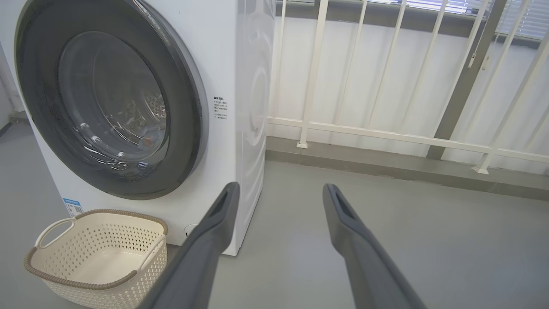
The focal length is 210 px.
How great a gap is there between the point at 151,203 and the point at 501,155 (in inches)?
68.89

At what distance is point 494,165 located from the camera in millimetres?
1220

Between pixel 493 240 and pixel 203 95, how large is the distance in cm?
117.8

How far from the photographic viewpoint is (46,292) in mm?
493

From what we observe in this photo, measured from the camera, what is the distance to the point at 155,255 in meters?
0.499

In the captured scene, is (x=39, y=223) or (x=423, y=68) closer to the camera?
(x=39, y=223)

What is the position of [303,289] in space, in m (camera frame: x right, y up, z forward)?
(0.083, -0.371, 0.567)

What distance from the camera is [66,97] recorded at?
49.8 cm

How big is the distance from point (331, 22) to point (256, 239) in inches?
43.42

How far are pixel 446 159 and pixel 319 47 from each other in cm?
106.3

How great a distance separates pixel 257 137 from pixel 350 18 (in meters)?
0.881

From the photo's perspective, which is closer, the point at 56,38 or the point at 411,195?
the point at 56,38

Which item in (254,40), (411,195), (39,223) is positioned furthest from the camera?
(411,195)

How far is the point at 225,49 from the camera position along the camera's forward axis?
1.291 ft

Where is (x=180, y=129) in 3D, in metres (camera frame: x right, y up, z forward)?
(-0.192, 0.050, 0.436)

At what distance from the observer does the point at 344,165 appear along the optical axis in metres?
1.277

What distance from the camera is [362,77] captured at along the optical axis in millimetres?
1166

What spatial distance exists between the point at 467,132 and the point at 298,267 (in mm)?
1248

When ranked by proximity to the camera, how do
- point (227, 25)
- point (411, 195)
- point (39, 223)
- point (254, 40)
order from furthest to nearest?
1. point (411, 195)
2. point (39, 223)
3. point (254, 40)
4. point (227, 25)

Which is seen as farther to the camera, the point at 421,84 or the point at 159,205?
the point at 421,84

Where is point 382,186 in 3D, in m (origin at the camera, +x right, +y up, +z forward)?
(0.591, -0.180, 1.134)

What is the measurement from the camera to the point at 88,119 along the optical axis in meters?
0.537

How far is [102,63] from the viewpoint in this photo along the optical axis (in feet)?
1.618
